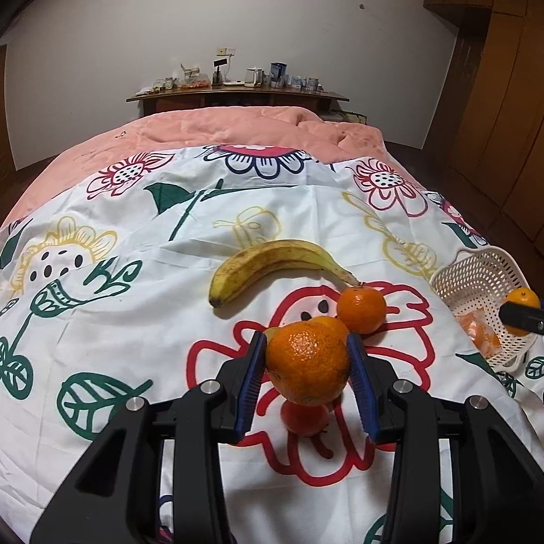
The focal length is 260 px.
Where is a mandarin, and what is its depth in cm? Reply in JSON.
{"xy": [361, 311], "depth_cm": 18.4}
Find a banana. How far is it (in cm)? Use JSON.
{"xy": [271, 262], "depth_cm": 22.8}
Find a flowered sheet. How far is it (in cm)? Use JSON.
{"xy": [110, 334], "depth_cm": 13.6}
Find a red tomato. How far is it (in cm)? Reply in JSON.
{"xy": [305, 418], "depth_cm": 13.6}
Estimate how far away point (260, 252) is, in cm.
22.3
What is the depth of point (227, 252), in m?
0.235
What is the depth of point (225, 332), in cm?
18.1
